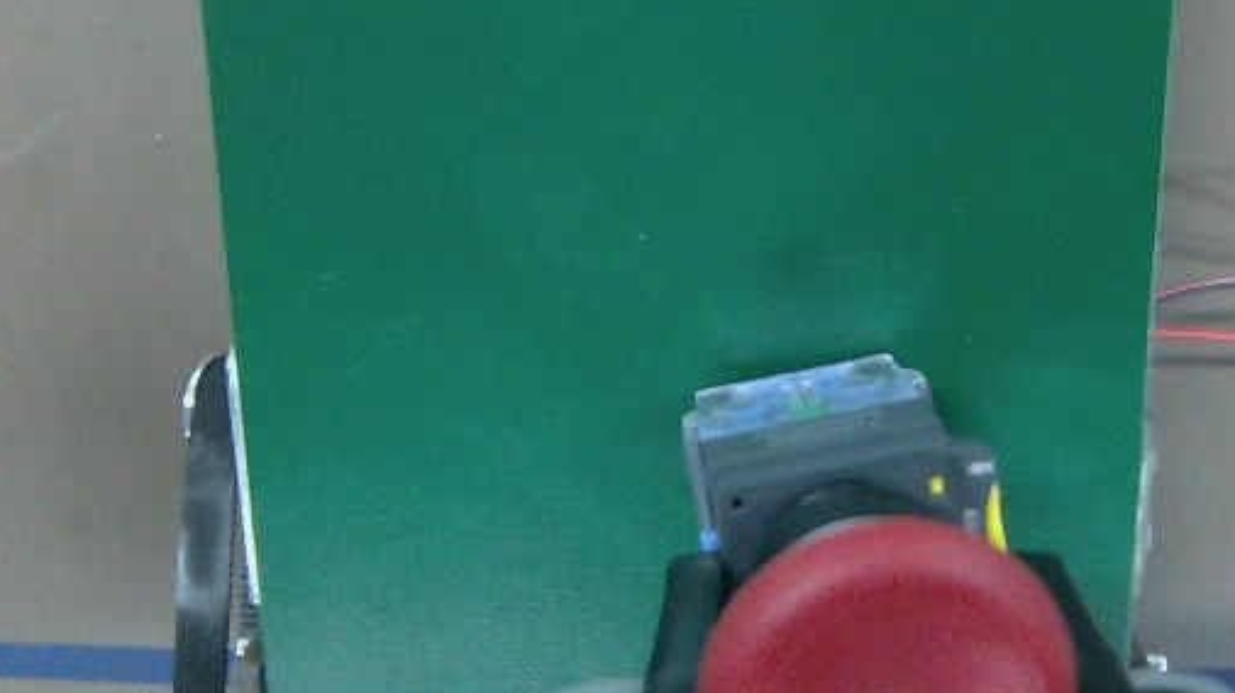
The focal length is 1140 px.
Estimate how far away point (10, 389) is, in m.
0.268
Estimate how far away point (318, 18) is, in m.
0.174
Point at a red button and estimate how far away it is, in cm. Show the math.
Pixel: (892, 662)
Opposite edges: (706, 658), (1075, 658)
Size in pixels = 1075 − 706 = 369 px
Actual size ≈ 4.0 cm
Distance = focal length × actual size ÷ size in pixels = 1140 × 4.0 ÷ 369 = 12.4 cm
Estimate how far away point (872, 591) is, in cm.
11.9
